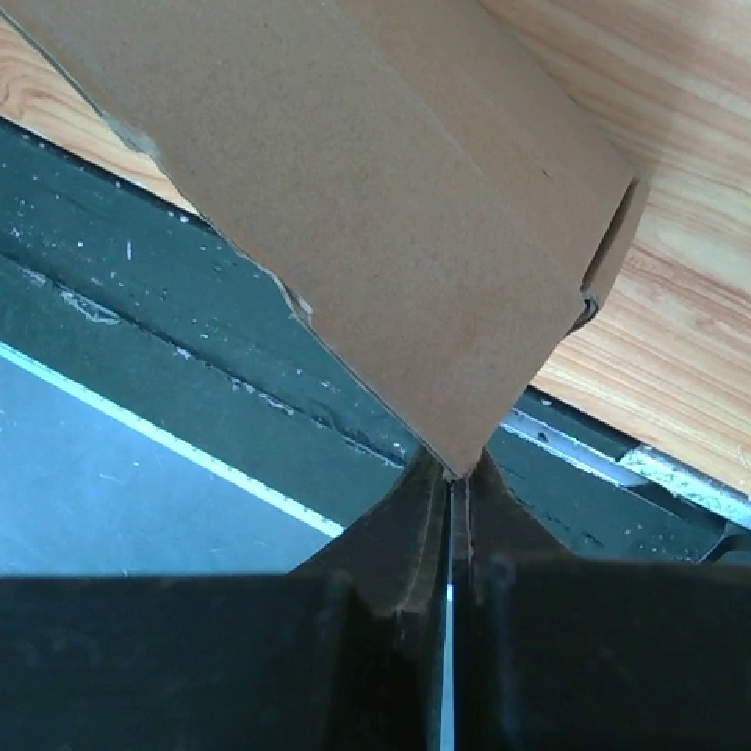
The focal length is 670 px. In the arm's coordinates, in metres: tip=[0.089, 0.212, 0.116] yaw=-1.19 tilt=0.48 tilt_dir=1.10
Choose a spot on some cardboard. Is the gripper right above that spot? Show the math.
Cardboard: pixel (371, 141)
Spot straight below the gripper: (531, 280)
Gap right in the image ≈ -0.007 m
Gap up in the image ≈ 0.065 m
Image right, in the arm's axes = (cos(yaw), sin(yaw)) = (cos(-1.19), sin(-1.19)) = (0.372, -0.928)
Image up, in the arm's axes = (-sin(yaw), cos(yaw)) = (0.928, 0.372)
Move = gap right × image right + gap up × image up = -0.007 × (0.372, -0.928) + 0.065 × (0.928, 0.372) = (0.058, 0.031) m
Goal = tip + move = (0.089, 0.212) + (0.058, 0.031) = (0.147, 0.243) m
Length of the move = √(0.058² + 0.031²) = 0.066 m
Lined up (within 0.02 m)? 0.066 ≥ 0.02, so no
